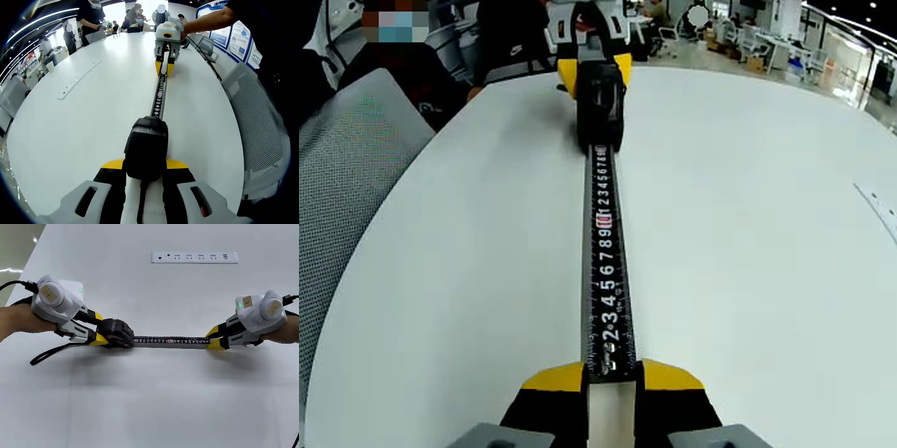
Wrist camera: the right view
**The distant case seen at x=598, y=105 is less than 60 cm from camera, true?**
Yes.

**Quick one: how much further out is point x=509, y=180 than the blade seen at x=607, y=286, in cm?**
About 10.1 cm.

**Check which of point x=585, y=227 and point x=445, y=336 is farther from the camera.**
Point x=585, y=227.

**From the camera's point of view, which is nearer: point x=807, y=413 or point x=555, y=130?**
Point x=807, y=413.

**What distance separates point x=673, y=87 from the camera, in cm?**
About 42.7 cm.

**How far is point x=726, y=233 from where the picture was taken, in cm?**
About 18.7 cm.

